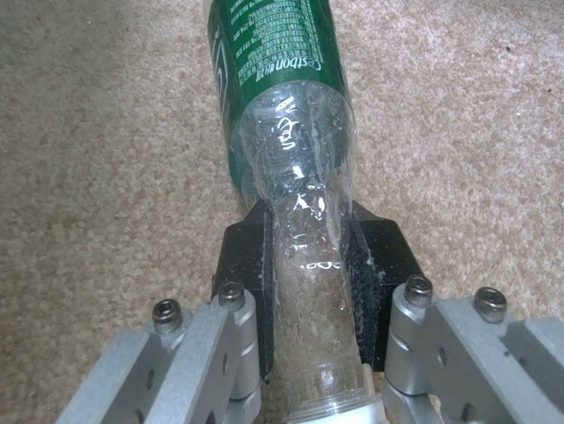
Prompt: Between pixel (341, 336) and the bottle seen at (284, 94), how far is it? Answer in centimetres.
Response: about 6.4 cm

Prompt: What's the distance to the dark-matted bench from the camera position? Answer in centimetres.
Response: I'd need a view that shows the dark-matted bench, and this one doesn't.

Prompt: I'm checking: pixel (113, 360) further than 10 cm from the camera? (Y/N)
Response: N

